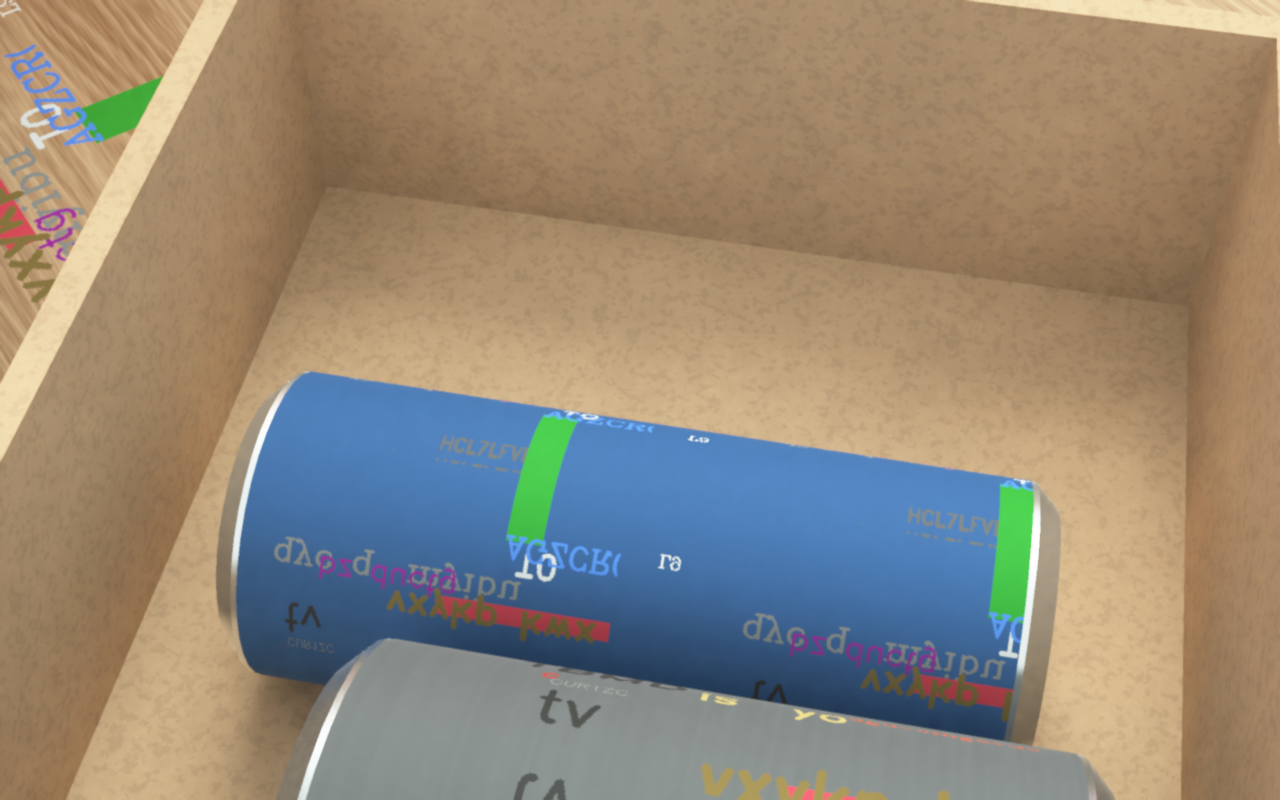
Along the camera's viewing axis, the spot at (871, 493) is 12.0 in out.
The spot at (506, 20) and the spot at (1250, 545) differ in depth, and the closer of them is the spot at (1250, 545).
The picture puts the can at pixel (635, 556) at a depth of 11.8 in.
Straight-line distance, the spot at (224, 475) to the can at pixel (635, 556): 4.3 in.
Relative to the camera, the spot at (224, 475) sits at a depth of 14.7 in.
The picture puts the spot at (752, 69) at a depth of 14.8 in.
